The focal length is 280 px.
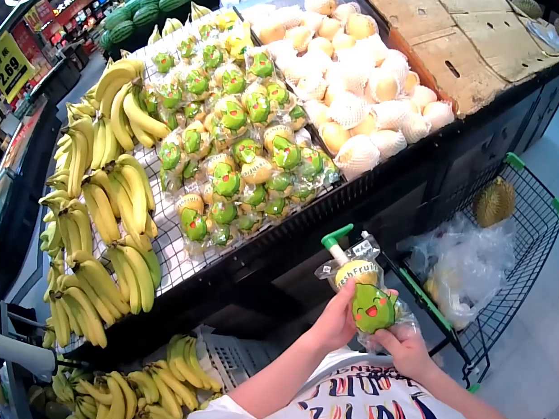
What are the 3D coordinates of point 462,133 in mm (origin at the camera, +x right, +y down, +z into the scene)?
(619, -269, 779)

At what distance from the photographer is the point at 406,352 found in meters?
0.350

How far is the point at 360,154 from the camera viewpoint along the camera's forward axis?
658mm

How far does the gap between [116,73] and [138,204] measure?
0.490 m

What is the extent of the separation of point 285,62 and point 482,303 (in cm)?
98.2

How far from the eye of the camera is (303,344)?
40.1cm

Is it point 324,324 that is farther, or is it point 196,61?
point 196,61

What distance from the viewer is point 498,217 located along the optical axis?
875mm

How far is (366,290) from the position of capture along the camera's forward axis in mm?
382

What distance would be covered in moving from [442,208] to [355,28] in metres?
1.060

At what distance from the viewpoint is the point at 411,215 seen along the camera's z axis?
1079 millimetres

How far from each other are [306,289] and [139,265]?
0.650 meters

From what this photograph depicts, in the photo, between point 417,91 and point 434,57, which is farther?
point 434,57

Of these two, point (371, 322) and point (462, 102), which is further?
point (462, 102)

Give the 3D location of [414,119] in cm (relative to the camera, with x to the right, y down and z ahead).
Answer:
(36.8, -25.4, 67.7)

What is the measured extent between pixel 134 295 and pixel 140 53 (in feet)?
2.931

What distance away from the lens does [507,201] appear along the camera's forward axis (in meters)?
0.840

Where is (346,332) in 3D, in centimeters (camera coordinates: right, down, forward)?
(10.8, 20.9, 42.7)

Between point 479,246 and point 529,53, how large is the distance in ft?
3.574

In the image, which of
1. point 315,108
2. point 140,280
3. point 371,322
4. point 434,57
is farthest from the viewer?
point 434,57

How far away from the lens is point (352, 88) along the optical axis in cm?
70.0

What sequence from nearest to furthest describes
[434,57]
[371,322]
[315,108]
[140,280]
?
1. [371,322]
2. [140,280]
3. [315,108]
4. [434,57]

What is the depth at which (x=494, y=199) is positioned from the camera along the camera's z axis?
0.861m
